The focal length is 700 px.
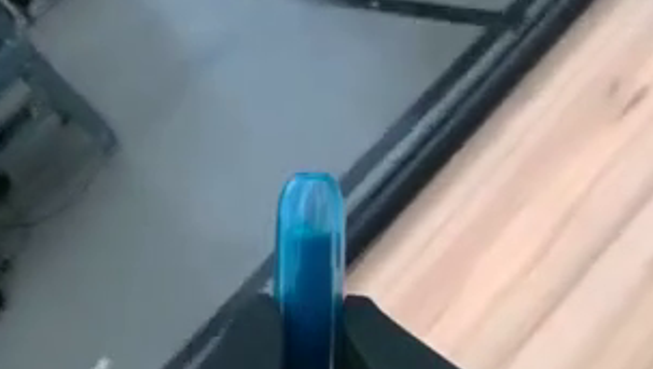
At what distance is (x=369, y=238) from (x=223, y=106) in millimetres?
2102

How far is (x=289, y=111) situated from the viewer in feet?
7.446

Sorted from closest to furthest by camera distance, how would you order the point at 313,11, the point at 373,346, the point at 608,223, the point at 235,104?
the point at 373,346 → the point at 608,223 → the point at 235,104 → the point at 313,11

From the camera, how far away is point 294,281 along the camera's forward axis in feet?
0.328

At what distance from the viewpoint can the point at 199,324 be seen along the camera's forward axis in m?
1.780

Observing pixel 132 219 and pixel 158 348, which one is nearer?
pixel 158 348

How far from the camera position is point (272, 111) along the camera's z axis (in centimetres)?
232.1

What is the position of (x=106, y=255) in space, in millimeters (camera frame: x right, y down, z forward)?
(-715, 231, 2192)

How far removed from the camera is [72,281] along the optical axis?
2184 mm

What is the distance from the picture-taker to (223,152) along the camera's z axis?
7.538 feet

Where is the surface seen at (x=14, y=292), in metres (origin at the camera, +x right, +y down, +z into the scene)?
(-1.093, 0.377, 2.317)

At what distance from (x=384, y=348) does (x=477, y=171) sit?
401 mm

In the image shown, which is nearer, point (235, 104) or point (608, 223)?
point (608, 223)

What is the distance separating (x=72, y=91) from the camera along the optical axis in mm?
2658

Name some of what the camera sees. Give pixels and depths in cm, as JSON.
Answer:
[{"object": "blue marker", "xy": [307, 251], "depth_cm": 10.1}]

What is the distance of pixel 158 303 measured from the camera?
6.291ft

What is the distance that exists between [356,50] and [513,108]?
187.6 centimetres

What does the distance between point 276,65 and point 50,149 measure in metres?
1.149
